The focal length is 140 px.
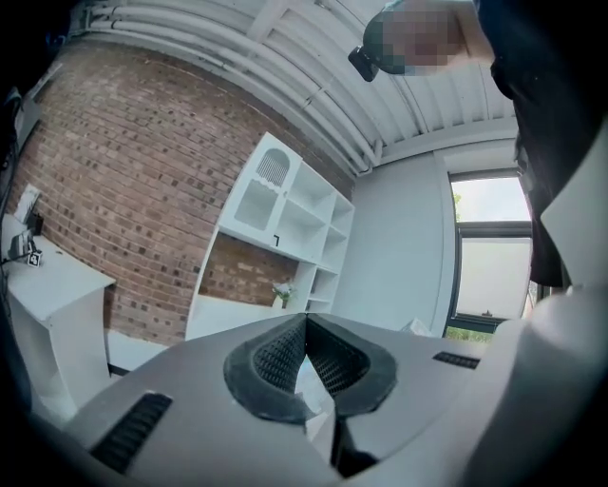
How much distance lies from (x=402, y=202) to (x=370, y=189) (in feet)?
1.569

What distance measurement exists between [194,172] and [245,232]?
60.5 cm

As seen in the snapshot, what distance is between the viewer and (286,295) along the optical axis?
988 mm

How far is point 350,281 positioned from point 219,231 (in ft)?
4.302

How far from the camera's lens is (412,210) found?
120.3 cm

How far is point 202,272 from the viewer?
1.936ft

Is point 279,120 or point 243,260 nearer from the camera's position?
point 243,260

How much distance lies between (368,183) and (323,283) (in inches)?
55.44

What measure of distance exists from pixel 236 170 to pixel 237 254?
62.1 cm

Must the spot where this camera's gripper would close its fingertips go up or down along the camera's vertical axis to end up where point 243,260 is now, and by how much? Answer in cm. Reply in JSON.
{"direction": "down", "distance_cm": 7.9}

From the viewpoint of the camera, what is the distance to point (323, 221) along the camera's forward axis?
1.071m

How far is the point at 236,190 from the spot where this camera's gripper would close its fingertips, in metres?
0.739

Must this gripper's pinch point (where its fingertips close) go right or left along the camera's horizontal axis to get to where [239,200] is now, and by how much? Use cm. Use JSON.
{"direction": "left", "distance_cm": 34.2}

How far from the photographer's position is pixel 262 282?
1.085 meters

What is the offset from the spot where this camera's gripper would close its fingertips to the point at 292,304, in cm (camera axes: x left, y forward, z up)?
(11.1, 96.4, -44.2)

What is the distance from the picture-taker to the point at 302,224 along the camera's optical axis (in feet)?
4.023

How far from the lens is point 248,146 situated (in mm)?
986

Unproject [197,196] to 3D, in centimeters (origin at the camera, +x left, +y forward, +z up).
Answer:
(70.9, 78.9, 30.0)

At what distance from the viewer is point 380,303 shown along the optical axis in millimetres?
1165

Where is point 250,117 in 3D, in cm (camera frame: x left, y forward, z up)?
(47.6, 96.8, 108.4)

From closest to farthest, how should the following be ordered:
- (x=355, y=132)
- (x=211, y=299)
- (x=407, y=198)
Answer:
(x=211, y=299)
(x=355, y=132)
(x=407, y=198)

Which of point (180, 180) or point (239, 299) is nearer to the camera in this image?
point (180, 180)

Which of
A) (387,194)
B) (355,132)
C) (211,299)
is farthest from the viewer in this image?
(387,194)

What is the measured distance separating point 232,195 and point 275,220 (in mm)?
273

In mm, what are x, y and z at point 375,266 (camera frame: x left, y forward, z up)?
(-699, 1326, -245)

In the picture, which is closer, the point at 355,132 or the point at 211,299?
the point at 211,299

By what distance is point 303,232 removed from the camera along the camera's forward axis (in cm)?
125.1
